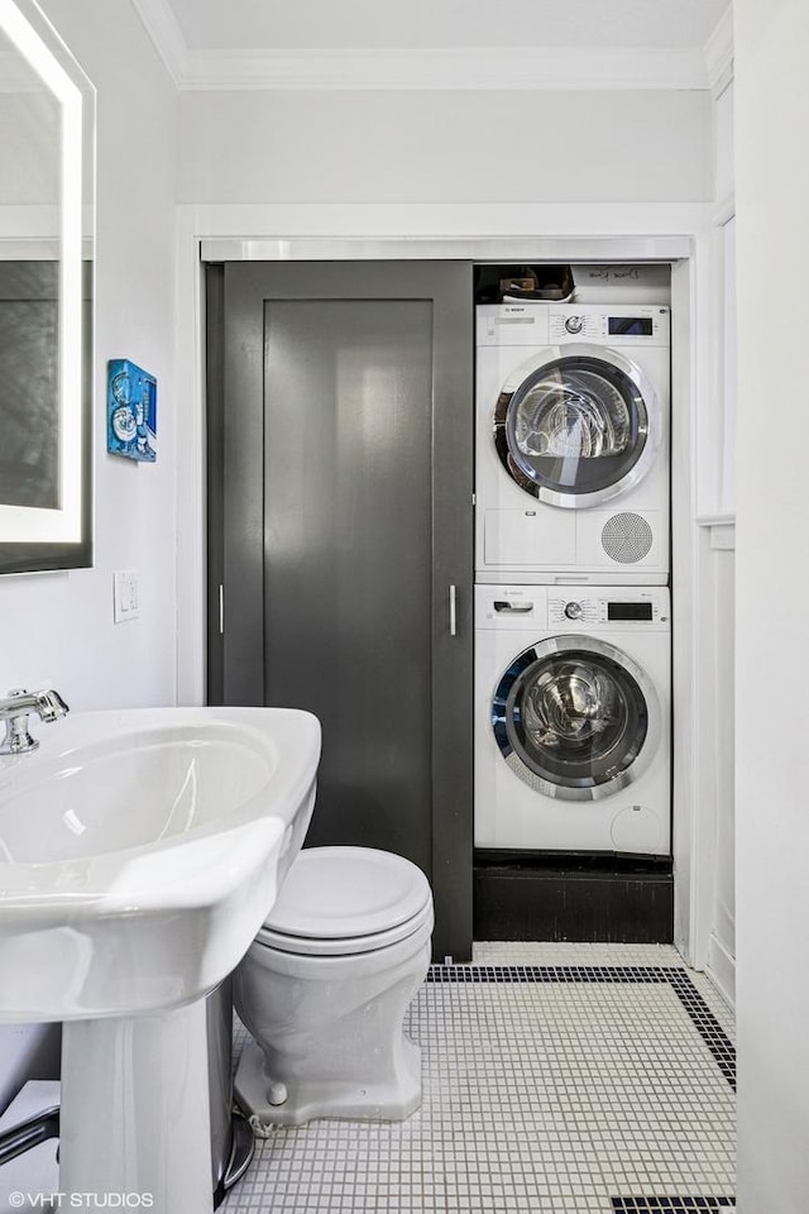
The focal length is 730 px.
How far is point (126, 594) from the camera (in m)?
1.814
